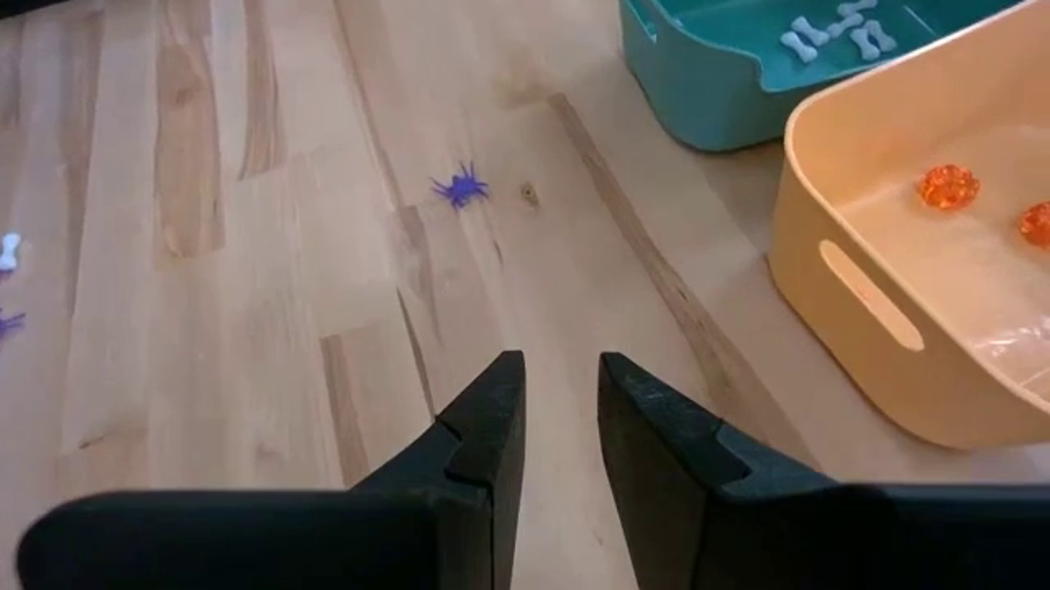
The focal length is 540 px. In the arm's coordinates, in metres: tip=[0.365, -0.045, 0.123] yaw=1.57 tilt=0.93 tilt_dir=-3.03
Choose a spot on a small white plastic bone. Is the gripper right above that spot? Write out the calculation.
Small white plastic bone: pixel (817, 38)
Spot straight below the gripper: (593, 504)
Gap right in the image: about 0.154 m
Gap up in the image: about 0.259 m
Image right, in the arm's axes = (cos(yaw), sin(yaw)) = (cos(1.57), sin(1.57)) = (0.001, 1.000)
Image up, in the arm's axes = (-sin(yaw), cos(yaw)) = (-1.000, 0.001)
Move = gap right * image right + gap up * image up = 0.154 * (0.001, 1.000) + 0.259 * (-1.000, 0.001) = (-0.259, 0.154) m
Goal = tip + move = (0.365, -0.045) + (-0.259, 0.154) = (0.106, 0.109) m
Length of the move = sqrt((-0.259)^2 + 0.154^2) = 0.301 m
Lined up (within 0.02 m)? 0.301 >= 0.02, so no
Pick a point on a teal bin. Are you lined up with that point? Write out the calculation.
Teal bin: pixel (727, 81)
Spot straight below the gripper: (593, 504)
Gap right in the image: about 0.074 m
Gap up in the image: about 0.166 m
Image right, in the arm's axes = (cos(yaw), sin(yaw)) = (cos(1.57), sin(1.57)) = (0.001, 1.000)
Image up, in the arm's axes = (-sin(yaw), cos(yaw)) = (-1.000, 0.001)
Move = gap right * image right + gap up * image up = 0.074 * (0.001, 1.000) + 0.166 * (-1.000, 0.001) = (-0.166, 0.074) m
Goal = tip + move = (0.365, -0.045) + (-0.166, 0.074) = (0.199, 0.029) m
Length of the move = sqrt((-0.166)^2 + 0.074^2) = 0.182 m
Lined up (within 0.02 m)? 0.182 >= 0.02, so no
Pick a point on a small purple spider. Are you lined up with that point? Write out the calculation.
Small purple spider: pixel (468, 187)
Spot straight below the gripper: (593, 504)
Gap right in the image: about -0.059 m
Gap up in the image: about 0.170 m
Image right, in the arm's axes = (cos(yaw), sin(yaw)) = (cos(1.57), sin(1.57)) = (0.001, 1.000)
Image up, in the arm's axes = (-sin(yaw), cos(yaw)) = (-1.000, 0.001)
Move = gap right * image right + gap up * image up = -0.059 * (0.001, 1.000) + 0.170 * (-1.000, 0.001) = (-0.170, -0.059) m
Goal = tip + move = (0.365, -0.045) + (-0.170, -0.059) = (0.195, -0.104) m
Length of the move = sqrt((-0.170)^2 + (-0.059)^2) = 0.180 m
Lined up (within 0.02 m)? 0.180 >= 0.02, so no
